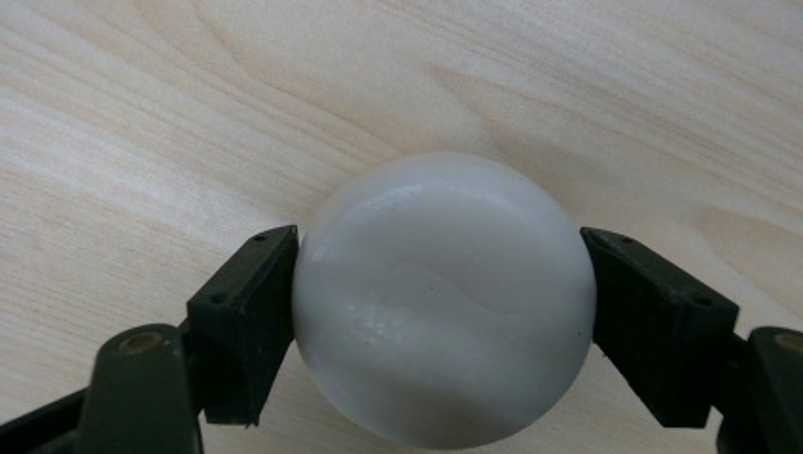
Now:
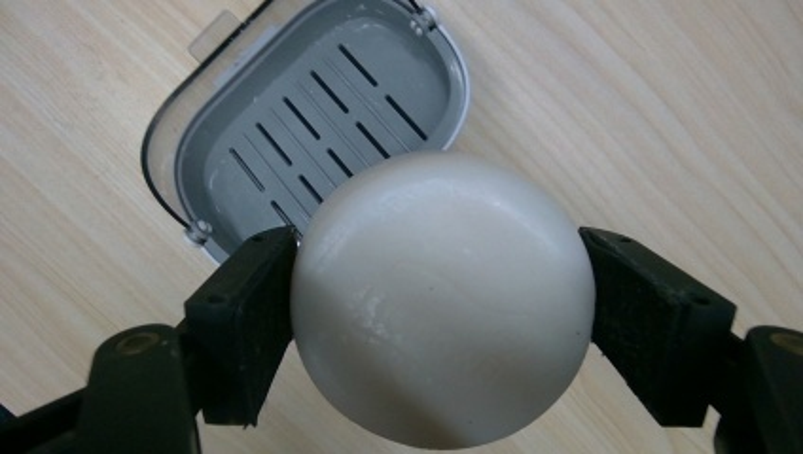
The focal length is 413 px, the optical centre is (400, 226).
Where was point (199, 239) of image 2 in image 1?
out of view
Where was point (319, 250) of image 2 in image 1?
moved
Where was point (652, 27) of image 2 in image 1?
out of view
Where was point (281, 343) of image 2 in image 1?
on the gripper
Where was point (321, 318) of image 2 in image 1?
moved
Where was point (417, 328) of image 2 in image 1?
moved
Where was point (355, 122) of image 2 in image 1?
out of view
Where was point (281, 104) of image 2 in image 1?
out of view
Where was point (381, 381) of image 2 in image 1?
moved
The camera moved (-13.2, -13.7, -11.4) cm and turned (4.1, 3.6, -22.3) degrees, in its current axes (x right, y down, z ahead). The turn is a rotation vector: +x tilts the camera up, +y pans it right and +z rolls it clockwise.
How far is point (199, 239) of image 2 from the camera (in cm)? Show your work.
Same point in image 1: out of view, so can't triangulate
Depth by eye ≈ 16.5 cm
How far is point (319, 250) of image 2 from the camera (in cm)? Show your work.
Same point in image 1: it moved, so can't triangulate
Depth by eye ≈ 8.1 cm
